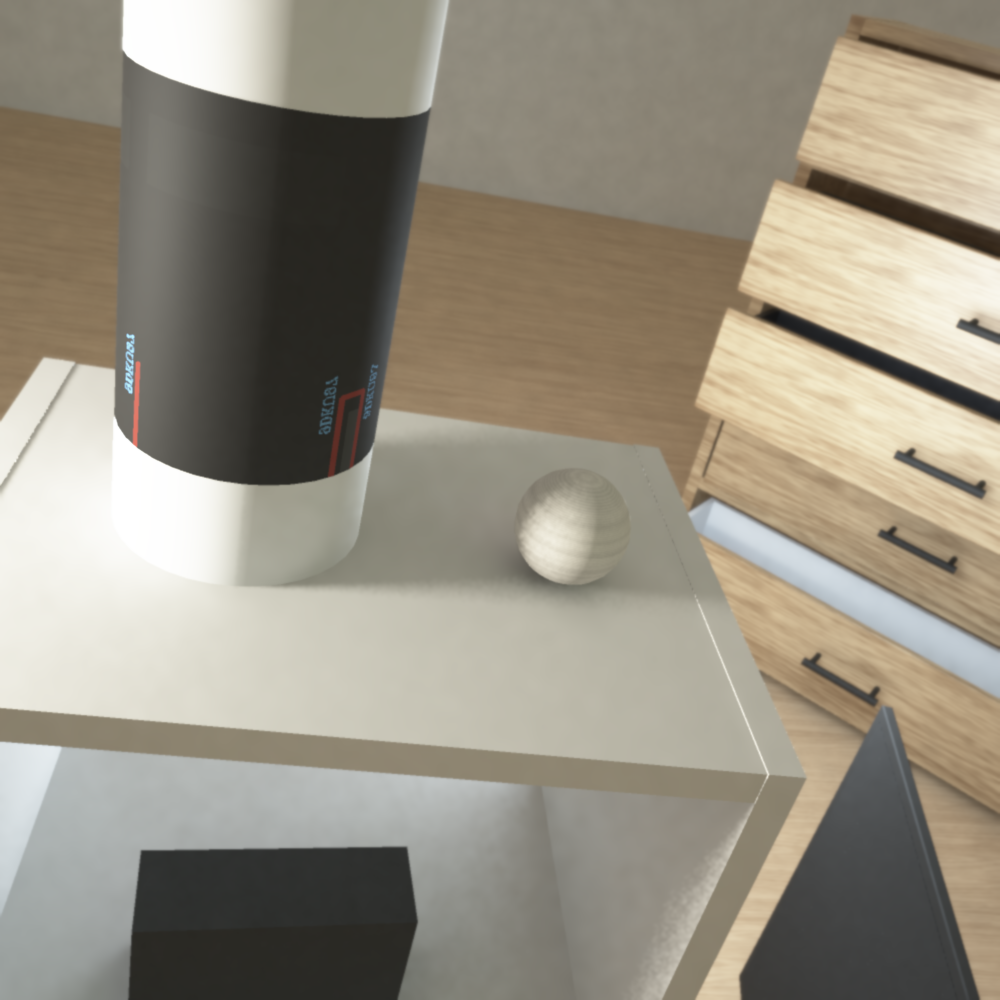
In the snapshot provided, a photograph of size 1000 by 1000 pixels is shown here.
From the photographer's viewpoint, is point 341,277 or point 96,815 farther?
point 96,815

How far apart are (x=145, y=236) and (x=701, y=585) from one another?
237mm

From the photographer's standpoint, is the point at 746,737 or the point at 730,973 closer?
the point at 746,737

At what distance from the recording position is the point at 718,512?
1.568m

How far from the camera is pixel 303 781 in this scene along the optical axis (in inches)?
21.78

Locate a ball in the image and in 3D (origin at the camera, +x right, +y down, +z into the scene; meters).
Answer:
[572,526], at (0.025, 0.009, 0.363)

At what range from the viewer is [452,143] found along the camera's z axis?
10.427 feet

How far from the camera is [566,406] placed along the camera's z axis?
205.2 cm

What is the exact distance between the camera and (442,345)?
218.0cm

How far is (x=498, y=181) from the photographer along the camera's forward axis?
10.684ft

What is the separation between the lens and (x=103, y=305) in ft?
6.563

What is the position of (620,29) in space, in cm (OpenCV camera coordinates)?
(35.3, -137.8, 306.2)

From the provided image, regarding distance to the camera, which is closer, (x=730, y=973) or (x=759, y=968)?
(x=759, y=968)

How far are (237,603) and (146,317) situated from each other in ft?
0.312

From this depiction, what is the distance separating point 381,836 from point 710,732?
25.5 cm

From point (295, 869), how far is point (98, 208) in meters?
2.332

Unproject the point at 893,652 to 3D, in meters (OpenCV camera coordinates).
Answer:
(0.486, 0.188, 1.291)

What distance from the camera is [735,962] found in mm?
1030
